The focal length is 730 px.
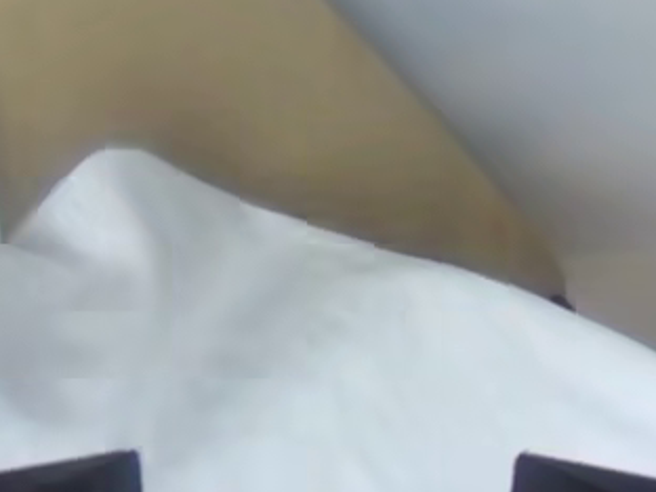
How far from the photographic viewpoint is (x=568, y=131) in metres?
0.838

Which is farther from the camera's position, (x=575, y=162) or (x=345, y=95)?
(x=575, y=162)

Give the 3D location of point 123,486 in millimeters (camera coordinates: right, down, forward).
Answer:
(-30, 35, 100)

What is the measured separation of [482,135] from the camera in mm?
869

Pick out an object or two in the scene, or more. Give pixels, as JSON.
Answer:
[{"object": "t-shirt", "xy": [270, 402]}]

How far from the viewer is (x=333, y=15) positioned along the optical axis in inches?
19.26

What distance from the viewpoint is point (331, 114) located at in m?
0.467

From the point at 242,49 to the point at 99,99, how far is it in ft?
0.382

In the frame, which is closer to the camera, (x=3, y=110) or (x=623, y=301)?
(x=3, y=110)

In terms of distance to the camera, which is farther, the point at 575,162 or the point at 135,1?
the point at 575,162

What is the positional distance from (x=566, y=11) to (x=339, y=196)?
1.066 ft

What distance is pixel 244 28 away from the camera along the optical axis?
0.395 meters

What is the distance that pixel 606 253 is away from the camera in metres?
1.240

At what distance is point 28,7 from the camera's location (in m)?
0.264

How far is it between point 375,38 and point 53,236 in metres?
0.509

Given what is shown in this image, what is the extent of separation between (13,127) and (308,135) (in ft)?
0.697

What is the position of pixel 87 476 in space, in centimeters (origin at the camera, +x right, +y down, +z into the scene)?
(-3.2, 3.0, 8.9)

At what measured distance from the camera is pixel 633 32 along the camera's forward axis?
640 millimetres
